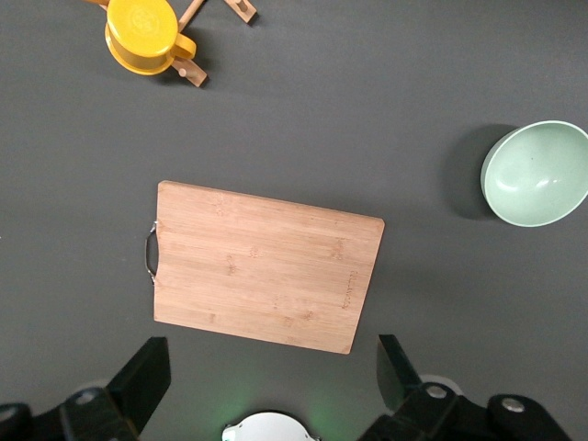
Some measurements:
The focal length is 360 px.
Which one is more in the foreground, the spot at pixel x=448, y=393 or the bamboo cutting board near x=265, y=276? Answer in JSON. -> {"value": "spot at pixel x=448, y=393"}
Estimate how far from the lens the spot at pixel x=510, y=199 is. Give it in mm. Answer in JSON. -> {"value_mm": 492}
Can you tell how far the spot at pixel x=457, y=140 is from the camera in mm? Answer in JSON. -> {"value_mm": 486}
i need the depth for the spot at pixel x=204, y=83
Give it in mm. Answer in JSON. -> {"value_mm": 476}
